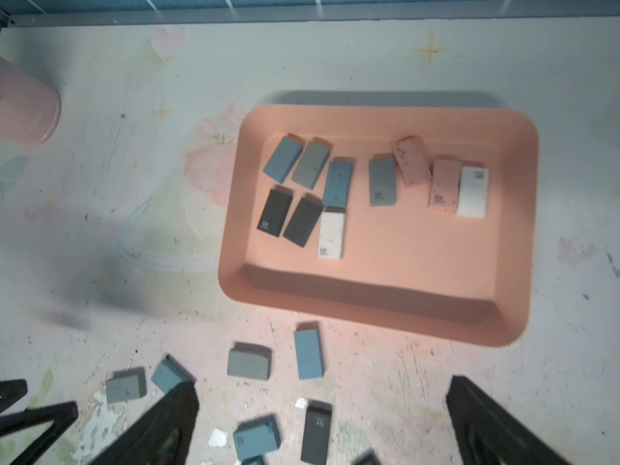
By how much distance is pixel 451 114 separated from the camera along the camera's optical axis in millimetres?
244

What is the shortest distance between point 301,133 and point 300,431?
0.300 meters

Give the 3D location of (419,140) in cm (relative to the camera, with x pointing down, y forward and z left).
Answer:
(-9.1, 28.0, -11.7)

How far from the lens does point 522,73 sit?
0.269 metres

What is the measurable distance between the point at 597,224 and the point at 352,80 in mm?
276

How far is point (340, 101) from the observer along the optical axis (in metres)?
0.307

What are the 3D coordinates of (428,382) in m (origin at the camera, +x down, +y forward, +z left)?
(0.134, 0.244, -0.114)

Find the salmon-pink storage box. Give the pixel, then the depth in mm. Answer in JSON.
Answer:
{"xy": [520, 225], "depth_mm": 226}

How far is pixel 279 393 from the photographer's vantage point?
27.1 cm

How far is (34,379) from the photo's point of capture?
0.336 metres

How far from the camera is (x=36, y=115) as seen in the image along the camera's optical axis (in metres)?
0.365

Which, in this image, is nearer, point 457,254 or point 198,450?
point 457,254

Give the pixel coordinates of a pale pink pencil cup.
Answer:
(0, 108)

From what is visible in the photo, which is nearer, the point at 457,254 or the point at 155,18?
the point at 457,254

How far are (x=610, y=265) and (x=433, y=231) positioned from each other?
0.151 metres

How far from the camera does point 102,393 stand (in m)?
0.314

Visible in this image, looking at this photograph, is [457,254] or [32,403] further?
[32,403]

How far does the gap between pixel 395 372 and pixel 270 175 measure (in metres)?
0.232

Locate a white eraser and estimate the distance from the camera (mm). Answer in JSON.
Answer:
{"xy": [331, 235], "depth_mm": 272}

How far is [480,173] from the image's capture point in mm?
252
